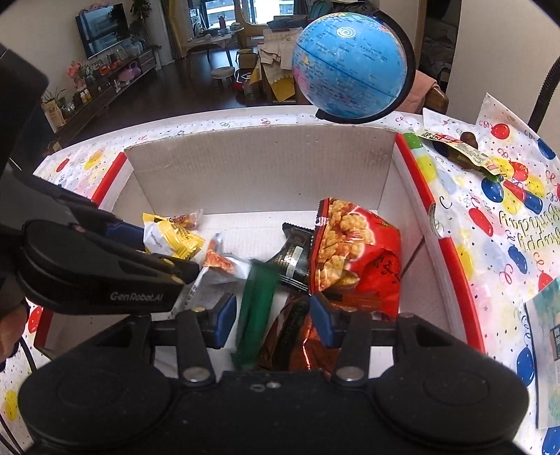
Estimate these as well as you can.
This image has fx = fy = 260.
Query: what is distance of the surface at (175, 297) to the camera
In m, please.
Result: 0.130 meters
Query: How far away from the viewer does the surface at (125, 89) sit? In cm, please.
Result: 262.6 centimeters
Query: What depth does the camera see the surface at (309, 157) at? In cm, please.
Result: 24.2 centimeters
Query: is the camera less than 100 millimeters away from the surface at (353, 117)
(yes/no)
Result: No
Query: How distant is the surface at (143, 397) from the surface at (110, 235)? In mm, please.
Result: 155 millimeters
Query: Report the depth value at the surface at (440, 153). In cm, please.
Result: 35.4 centimeters
